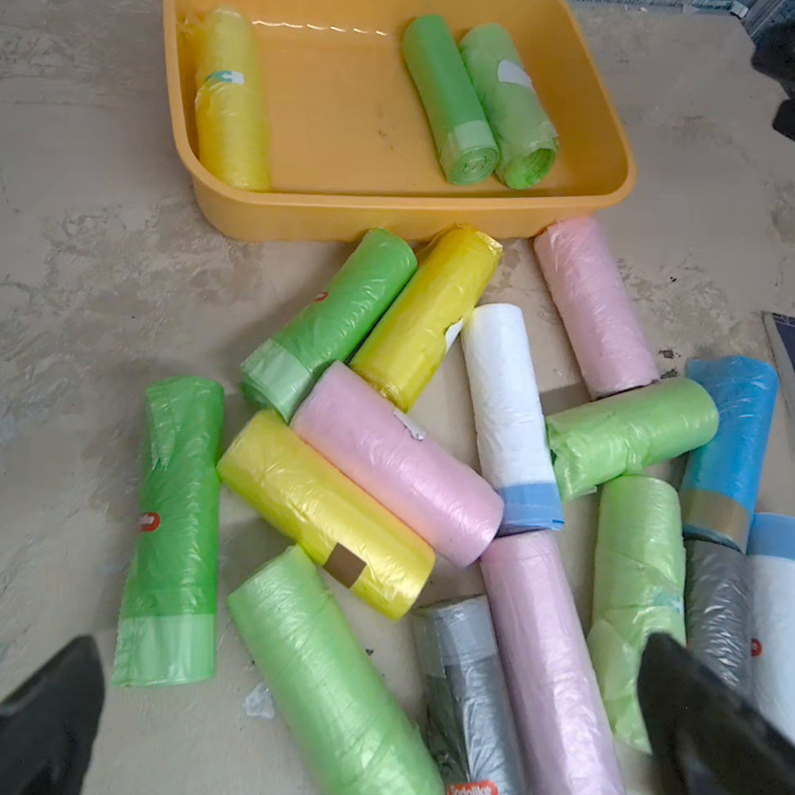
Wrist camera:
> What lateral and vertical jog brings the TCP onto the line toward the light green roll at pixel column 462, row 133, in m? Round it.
right by 0.07 / up by 0.03
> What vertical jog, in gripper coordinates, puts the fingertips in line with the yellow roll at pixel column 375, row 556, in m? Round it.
down by 0.14
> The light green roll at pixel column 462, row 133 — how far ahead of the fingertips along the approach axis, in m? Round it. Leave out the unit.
0.39
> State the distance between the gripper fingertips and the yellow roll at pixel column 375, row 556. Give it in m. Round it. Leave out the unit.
0.21
